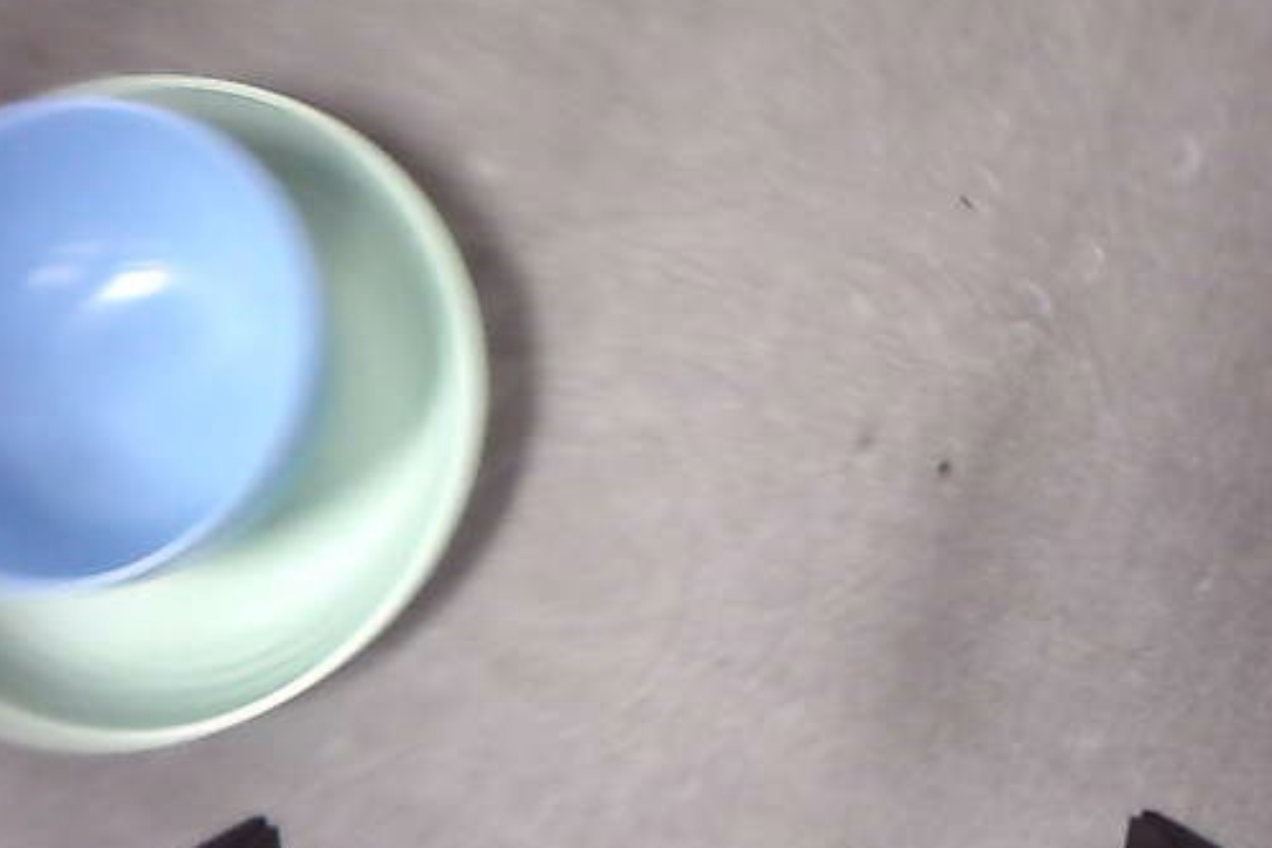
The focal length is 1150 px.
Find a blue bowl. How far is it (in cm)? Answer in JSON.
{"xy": [95, 287], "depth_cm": 34.4}
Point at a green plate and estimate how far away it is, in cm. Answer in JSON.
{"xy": [167, 657], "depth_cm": 33.5}
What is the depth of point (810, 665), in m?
0.331
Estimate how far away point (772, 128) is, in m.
0.356
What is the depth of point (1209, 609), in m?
0.326
